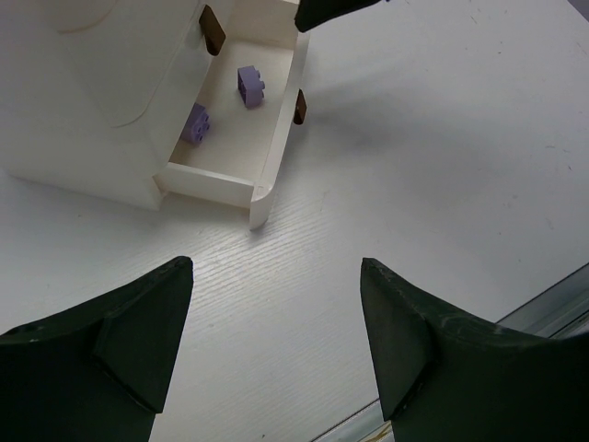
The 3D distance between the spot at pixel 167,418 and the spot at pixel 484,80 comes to 566mm.
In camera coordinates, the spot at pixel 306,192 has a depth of 409mm.
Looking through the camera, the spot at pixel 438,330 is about 75mm away.
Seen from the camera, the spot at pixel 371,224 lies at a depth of 405mm.
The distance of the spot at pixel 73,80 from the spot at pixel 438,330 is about 221mm.
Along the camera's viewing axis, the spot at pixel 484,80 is 501mm out.
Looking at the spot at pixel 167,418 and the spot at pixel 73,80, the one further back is the spot at pixel 167,418.
